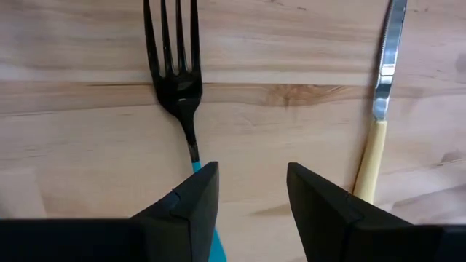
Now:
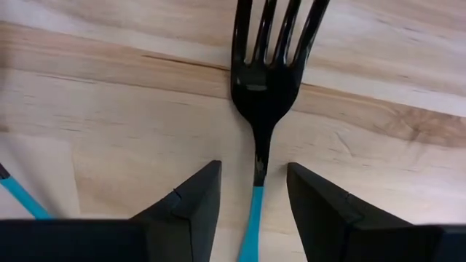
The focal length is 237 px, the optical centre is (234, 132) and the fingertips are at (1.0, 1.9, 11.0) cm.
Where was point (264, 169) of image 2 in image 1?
[195, 150]
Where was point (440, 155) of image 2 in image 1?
[307, 111]
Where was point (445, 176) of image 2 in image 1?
[316, 125]
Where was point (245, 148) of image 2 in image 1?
[177, 137]
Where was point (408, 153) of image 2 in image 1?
[288, 115]
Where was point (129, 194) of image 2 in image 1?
[94, 201]
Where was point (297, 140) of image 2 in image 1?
[212, 123]
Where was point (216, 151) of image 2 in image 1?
[157, 145]
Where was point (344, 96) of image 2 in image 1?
[233, 85]
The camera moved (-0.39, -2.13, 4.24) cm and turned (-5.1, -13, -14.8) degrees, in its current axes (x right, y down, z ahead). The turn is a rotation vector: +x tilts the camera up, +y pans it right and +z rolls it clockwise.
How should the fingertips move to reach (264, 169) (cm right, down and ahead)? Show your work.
Match in image 1: (195, 150)
Lens distortion: small
Without the rotation = (195, 150) rotated by (5.1, 13, 14.8) degrees = (248, 125)
Parallax in y = 125 - 169 = -44 px
Pixels from centre = 125 - 132 = -7 px
Depth = (focal length × move down - pixels from centre × move ahead) / parallax = (237 × (-2.13) - (-7) × 4.24) / (-44) = (-504.81 - (-29.68)) / (-44) = -475.13 / (-44) = 10.8 cm
Right of the camera = (x - centre x) × depth / focal length = (264 - 234) × 10.8 / 237 = 1.4 cm
Down from the camera = (y - centre y) × depth / focal length = (169 - 132) × 10.8 / 237 = 1.7 cm
Offset = (right, down, depth) - fingertips = (1.4, 1.7, 10.8) - (1.0, 1.9, 11.0) = (0.4, -0.2, -0.2) cm
Between the fingers? yes
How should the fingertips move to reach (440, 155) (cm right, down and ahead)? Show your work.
Match in image 1: (307, 111)
Lens distortion: small
Without the rotation = (307, 111) rotated by (5.1, 13, 14.8) degrees = (378, 115)
Parallax in x = 378 - 440 = -62 px
Pixels from centre = 378 - 234 = 144 px
Depth = (focal length × move right - pixels from centre × move ahead) / parallax = (237 × (-0.39) - 144 × 4.24) / (-62) = (-92.43 - 610.56) / (-62) = -702.99 / (-62) = 11.3 cm
Right of the camera ≈ 10.0 cm
Down from the camera ≈ 1.1 cm
Offset = (right, down, depth) - fingertips = (10.0, 1.1, 11.3) - (1.0, 1.9, 11.0) = (9.0, -0.8, 0.3) cm
Between the fingers? no
